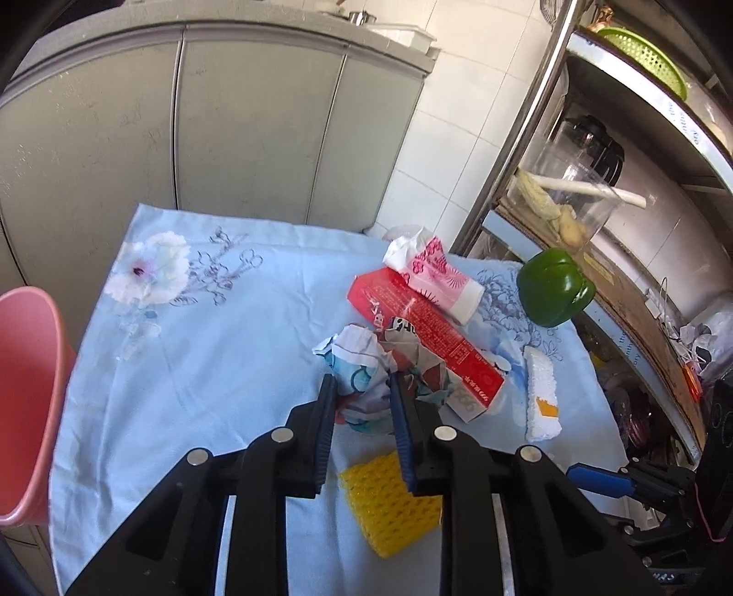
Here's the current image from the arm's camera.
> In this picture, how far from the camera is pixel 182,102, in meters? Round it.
About 0.32 m from the camera.
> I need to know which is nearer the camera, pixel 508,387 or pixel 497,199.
Pixel 508,387 is nearer.
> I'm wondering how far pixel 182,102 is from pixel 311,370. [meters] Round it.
Close to 0.53 m.
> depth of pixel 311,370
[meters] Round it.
About 0.18 m.
